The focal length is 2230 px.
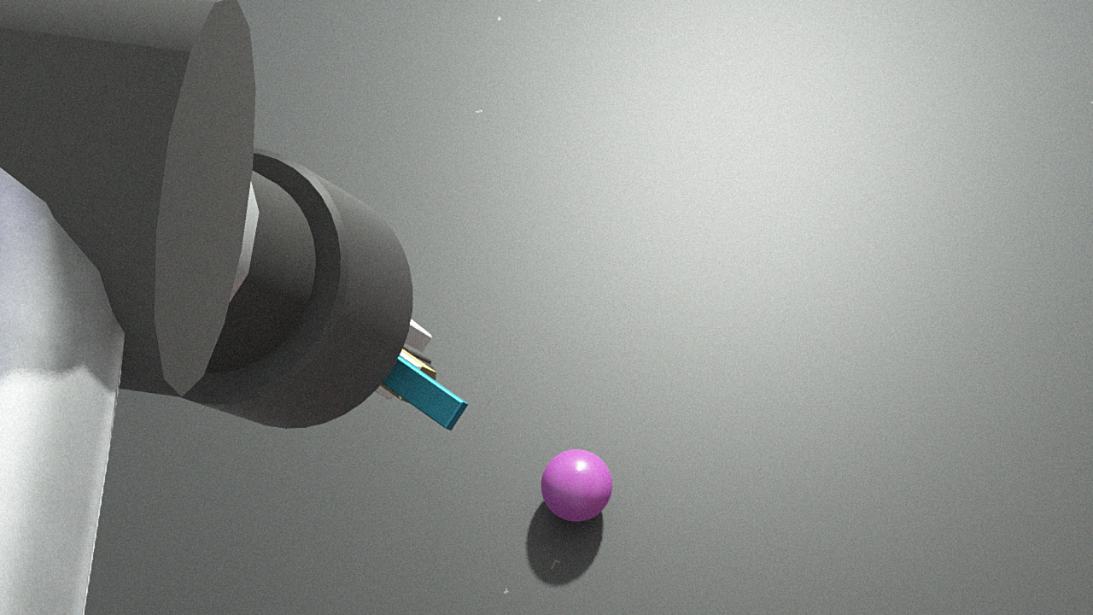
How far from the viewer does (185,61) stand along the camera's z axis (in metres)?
0.512

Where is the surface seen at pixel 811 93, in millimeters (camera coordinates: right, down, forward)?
(117, -94, 987)

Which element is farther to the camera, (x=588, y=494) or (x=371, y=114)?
(x=371, y=114)

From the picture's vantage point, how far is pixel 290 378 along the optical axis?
0.662 meters

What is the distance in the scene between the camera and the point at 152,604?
34.59 inches

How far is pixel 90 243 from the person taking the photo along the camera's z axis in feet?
1.662

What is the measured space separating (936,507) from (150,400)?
0.323 metres

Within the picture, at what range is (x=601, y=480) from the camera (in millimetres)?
877

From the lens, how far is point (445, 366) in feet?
3.038

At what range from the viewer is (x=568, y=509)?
2.873ft

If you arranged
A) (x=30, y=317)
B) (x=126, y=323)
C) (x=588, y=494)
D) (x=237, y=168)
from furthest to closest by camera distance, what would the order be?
1. (x=588, y=494)
2. (x=237, y=168)
3. (x=126, y=323)
4. (x=30, y=317)

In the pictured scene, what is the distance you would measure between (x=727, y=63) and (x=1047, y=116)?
0.466 ft

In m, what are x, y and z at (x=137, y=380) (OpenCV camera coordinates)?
(-0.098, 0.018, 0.538)

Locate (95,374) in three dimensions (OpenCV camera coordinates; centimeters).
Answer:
(-10.0, 1.5, 49.7)

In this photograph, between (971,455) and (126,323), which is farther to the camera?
(971,455)

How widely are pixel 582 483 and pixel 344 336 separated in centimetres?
22.4

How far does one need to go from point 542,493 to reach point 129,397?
178mm

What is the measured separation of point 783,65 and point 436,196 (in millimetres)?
167

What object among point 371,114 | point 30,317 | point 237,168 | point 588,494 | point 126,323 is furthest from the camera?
point 371,114

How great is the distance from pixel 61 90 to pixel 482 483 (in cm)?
42.0

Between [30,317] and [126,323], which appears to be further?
[126,323]

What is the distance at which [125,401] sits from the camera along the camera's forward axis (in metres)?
0.918

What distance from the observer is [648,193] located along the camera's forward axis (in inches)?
37.93
